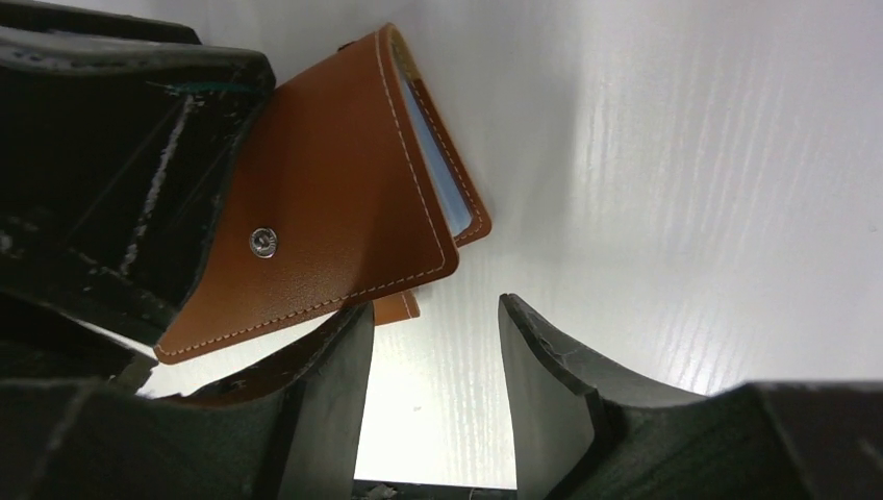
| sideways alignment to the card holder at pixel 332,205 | 3 cm to the left. |
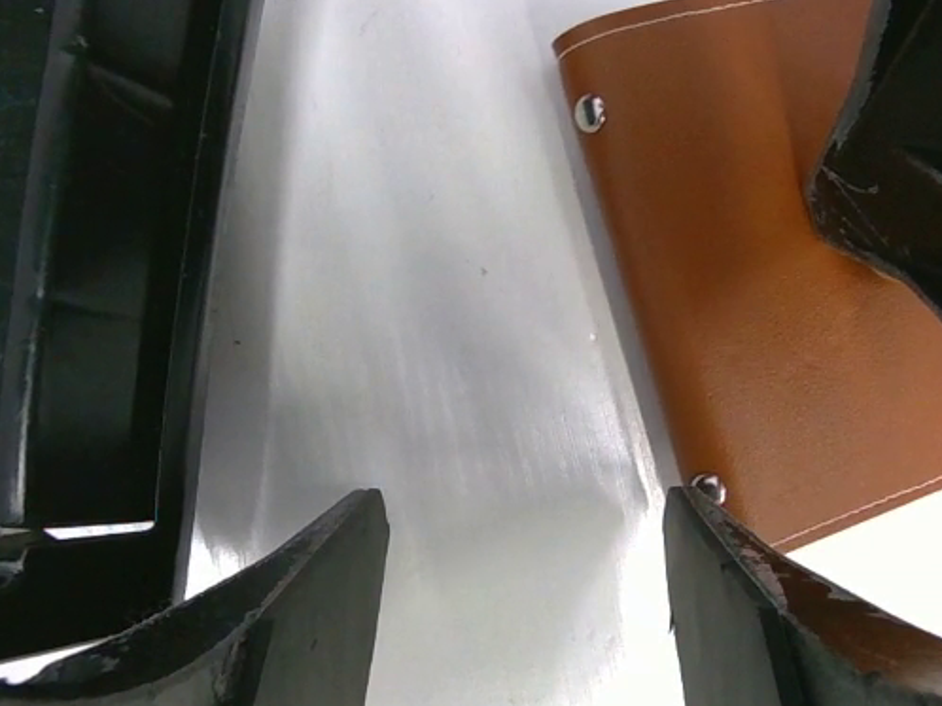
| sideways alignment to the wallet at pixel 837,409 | 6 cm to the right. |
